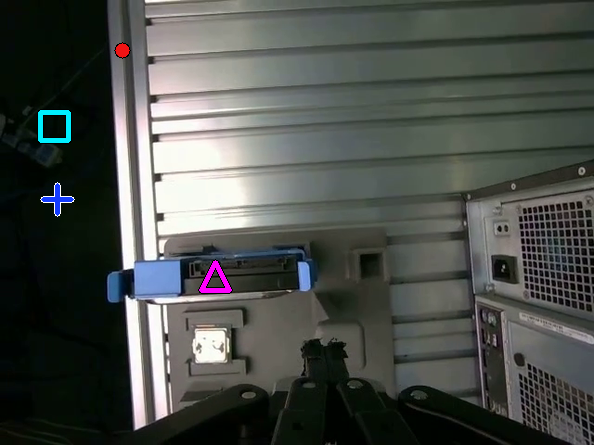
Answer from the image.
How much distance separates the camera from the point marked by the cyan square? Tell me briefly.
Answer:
Around 114.4 centimetres.
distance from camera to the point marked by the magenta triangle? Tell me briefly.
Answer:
It's 20.8 centimetres away.
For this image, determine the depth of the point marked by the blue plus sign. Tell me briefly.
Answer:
That's 113.5 centimetres.
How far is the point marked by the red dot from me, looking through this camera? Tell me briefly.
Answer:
36.1 centimetres, roughly.
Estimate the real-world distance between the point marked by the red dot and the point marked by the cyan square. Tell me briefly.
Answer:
Close to 99.2 centimetres.
